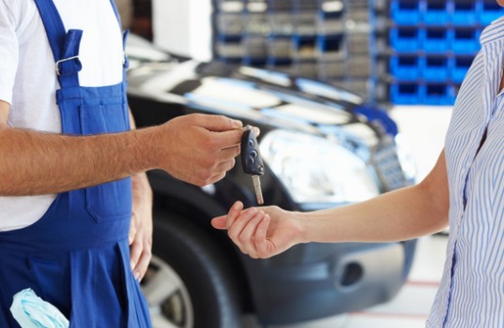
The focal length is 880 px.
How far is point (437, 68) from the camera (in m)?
8.758
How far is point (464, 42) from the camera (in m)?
8.695
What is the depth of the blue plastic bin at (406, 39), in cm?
871.9
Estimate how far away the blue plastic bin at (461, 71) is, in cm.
878.1
